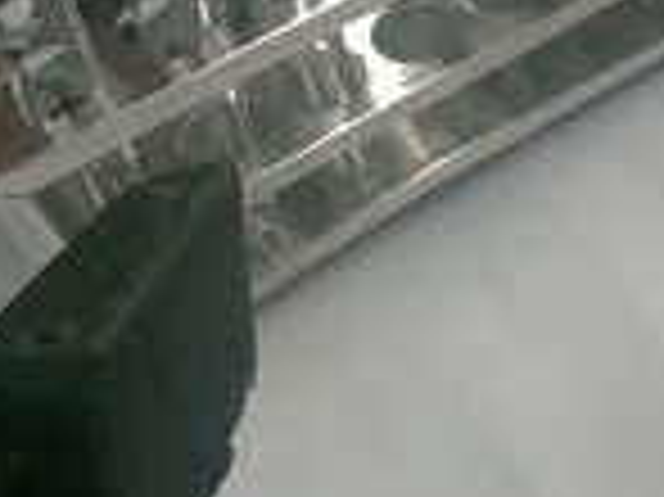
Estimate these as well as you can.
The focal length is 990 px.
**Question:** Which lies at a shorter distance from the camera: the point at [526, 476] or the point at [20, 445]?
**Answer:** point at [20, 445]

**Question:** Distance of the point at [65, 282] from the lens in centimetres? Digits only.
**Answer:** 8.2

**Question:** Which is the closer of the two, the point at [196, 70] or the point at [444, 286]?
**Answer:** point at [196, 70]

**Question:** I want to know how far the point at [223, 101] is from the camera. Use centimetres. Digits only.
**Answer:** 19.4

